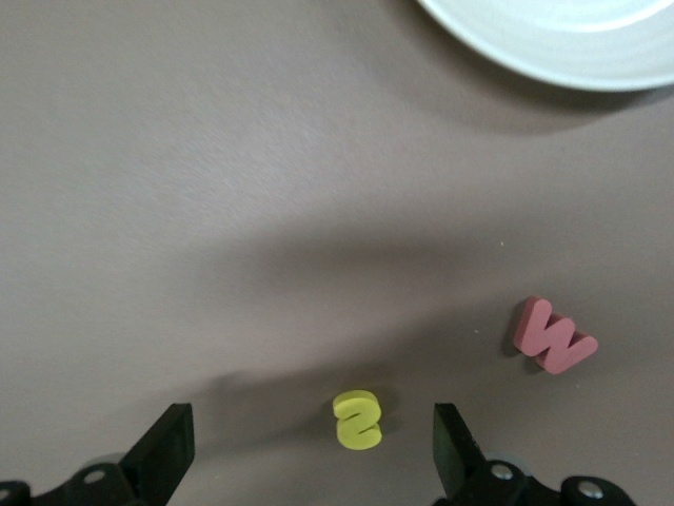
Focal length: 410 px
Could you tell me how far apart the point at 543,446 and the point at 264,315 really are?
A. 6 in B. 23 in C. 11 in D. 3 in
A
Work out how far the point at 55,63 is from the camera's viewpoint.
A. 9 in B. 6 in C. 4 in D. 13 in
B
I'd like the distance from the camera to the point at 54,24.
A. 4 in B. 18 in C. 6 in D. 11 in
C
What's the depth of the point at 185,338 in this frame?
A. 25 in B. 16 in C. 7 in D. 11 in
C
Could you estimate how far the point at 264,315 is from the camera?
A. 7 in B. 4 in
A
